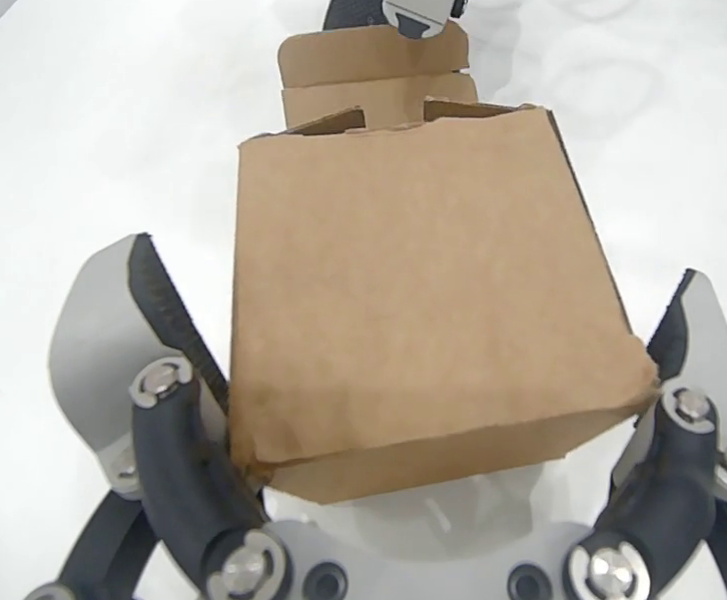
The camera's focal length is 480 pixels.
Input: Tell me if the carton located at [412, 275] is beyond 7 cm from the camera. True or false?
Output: True.
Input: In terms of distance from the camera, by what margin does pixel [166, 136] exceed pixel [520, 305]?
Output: 14.9 cm.
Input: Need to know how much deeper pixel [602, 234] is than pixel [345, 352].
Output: 9.5 cm.
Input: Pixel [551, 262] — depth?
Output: 9.4 cm.
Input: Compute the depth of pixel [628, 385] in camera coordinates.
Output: 8.6 cm.
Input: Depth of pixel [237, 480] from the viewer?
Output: 8.1 cm.
